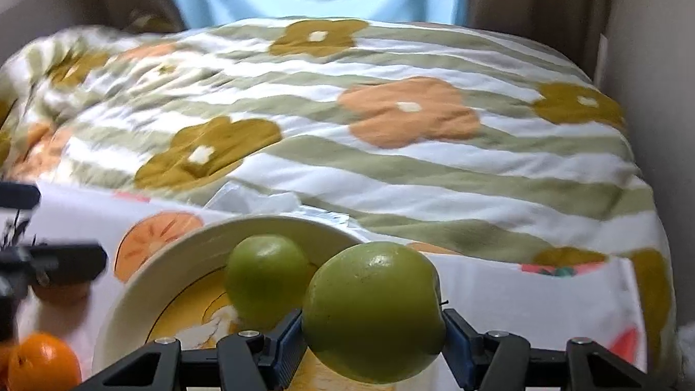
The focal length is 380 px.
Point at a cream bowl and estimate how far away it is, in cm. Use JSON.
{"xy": [124, 305], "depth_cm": 20.9}
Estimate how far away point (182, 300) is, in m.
0.242
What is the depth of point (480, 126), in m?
0.710
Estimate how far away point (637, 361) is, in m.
0.176
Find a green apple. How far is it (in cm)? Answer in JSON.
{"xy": [373, 310], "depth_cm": 11.2}
